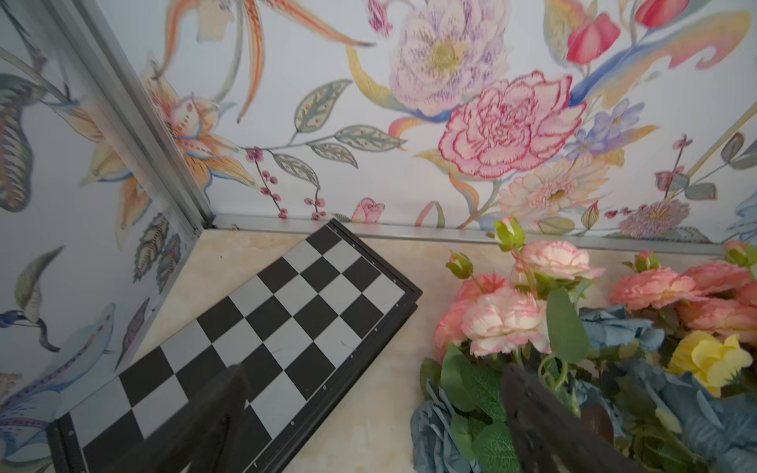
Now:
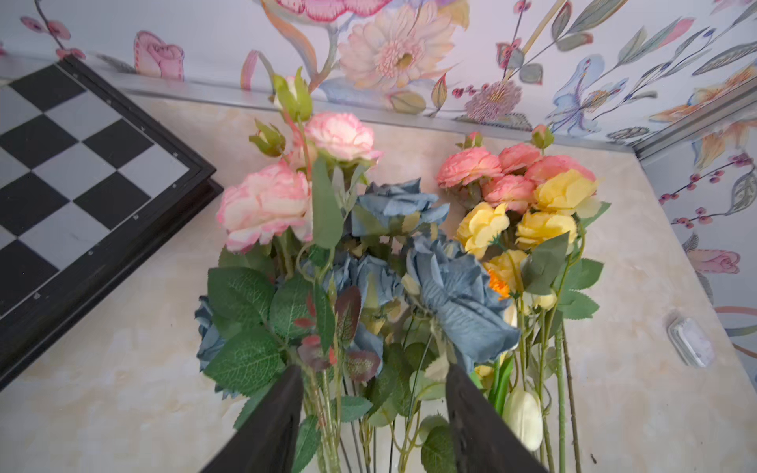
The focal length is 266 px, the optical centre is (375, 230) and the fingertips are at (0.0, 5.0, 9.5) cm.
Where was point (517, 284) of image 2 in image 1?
out of view
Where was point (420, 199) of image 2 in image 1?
[632, 325]
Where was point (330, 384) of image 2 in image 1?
out of view
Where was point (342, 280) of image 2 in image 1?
[583, 400]
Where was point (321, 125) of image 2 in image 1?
[536, 253]
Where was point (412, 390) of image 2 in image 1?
out of view
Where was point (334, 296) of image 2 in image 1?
[578, 413]
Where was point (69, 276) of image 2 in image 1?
[341, 373]
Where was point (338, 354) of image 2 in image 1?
out of view
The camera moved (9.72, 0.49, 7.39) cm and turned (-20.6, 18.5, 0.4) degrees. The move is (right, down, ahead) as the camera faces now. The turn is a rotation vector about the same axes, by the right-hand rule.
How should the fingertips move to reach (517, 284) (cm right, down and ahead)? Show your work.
Match in image 1: out of view, so can't triangulate
Depth by eye ≈ 25.6 cm
Right of the camera ≈ 13.7 cm
Down from the camera ≈ 4.9 cm
Offset = (right, down, depth) − fingertips = (13.7, 4.9, 25.6) − (0.0, 5.0, 9.5) = (13.7, -0.1, 16.1) cm
Between the fingers? no
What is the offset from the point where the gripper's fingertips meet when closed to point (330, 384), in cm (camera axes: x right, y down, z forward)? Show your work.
Match in image 1: out of view, so can't triangulate
Depth by eye ≈ 17.8 cm
Right of the camera ≈ -3.0 cm
Down from the camera ≈ 9.6 cm
Offset = (right, down, depth) − fingertips = (-3.0, 9.6, 17.8) − (0.0, 5.0, 9.5) = (-3.0, 4.6, 8.3) cm
Between the fingers? no
